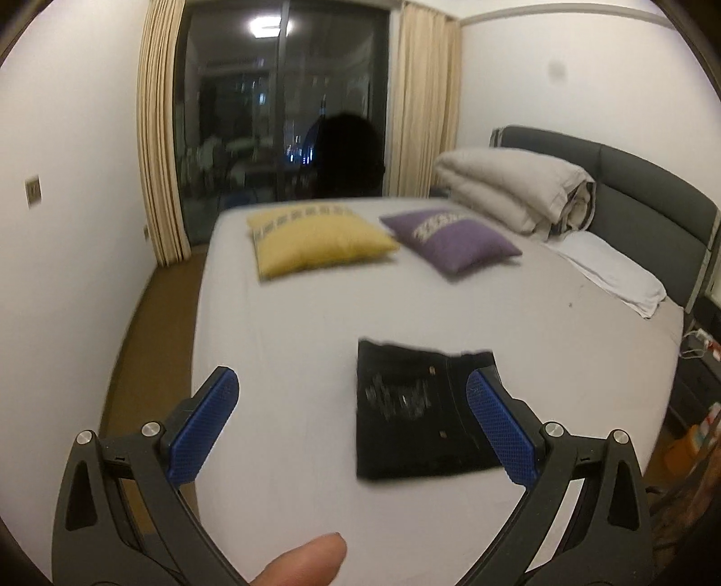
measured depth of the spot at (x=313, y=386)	0.49 m
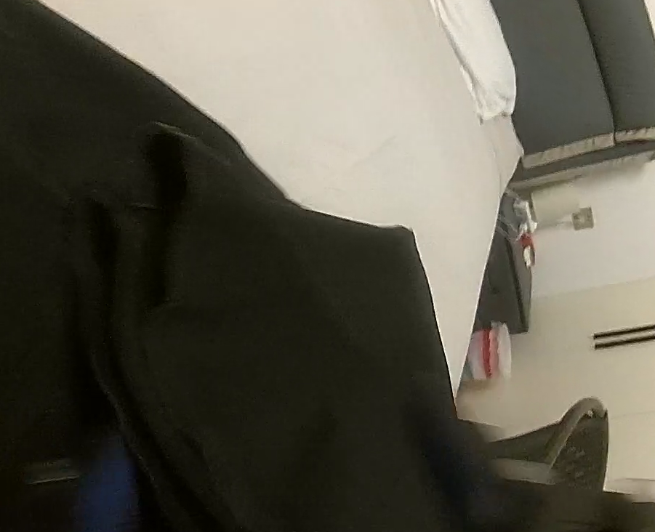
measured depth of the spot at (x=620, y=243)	1.65 m
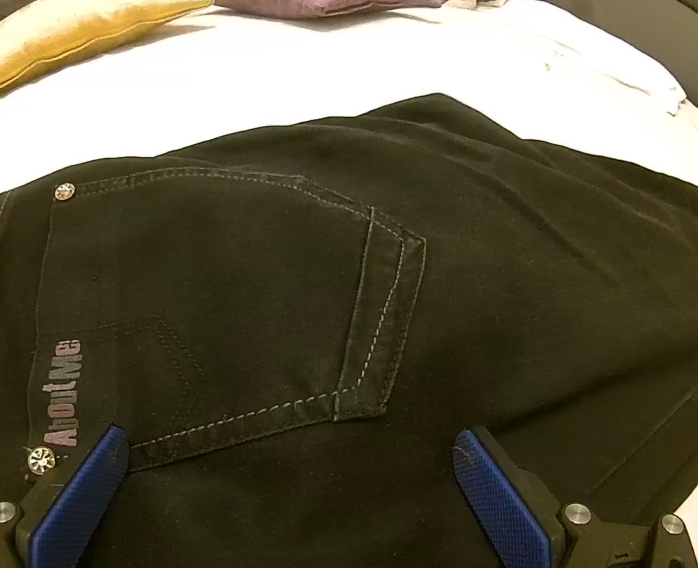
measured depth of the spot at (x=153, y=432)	0.10 m
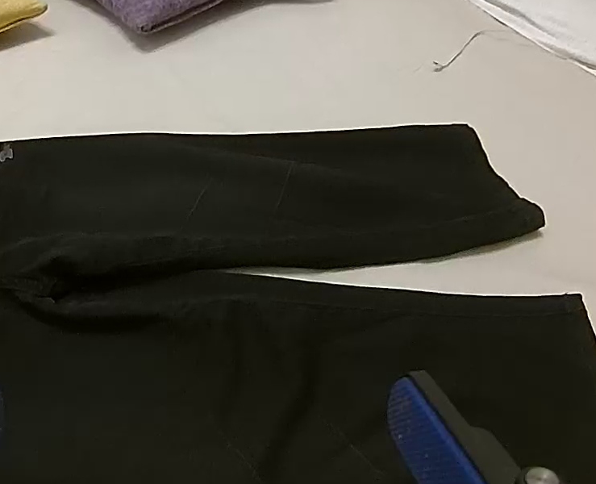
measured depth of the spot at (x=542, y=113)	0.72 m
